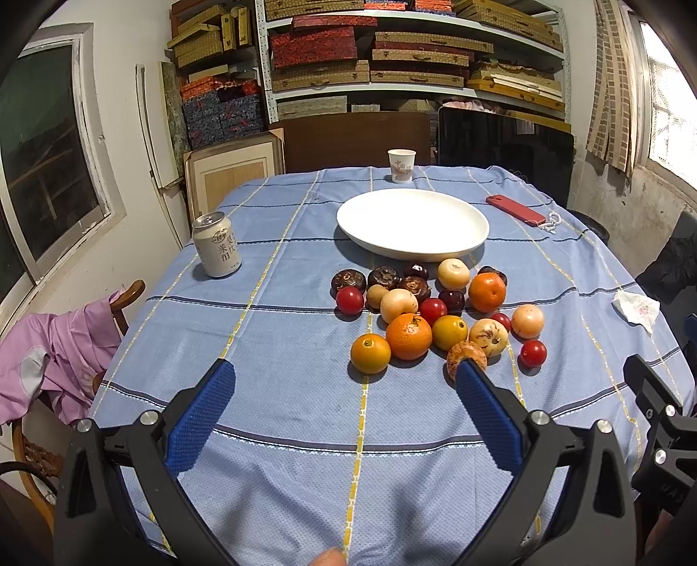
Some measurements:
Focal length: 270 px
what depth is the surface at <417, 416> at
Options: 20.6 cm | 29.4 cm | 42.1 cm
20.6 cm
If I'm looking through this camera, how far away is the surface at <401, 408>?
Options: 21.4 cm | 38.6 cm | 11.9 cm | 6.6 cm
21.4 cm
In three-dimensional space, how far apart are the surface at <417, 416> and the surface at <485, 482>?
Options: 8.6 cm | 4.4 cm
8.6 cm
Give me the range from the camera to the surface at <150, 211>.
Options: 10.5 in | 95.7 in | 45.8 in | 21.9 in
45.8 in
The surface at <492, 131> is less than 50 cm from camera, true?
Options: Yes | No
No
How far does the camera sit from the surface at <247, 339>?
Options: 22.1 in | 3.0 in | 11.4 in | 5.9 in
11.4 in
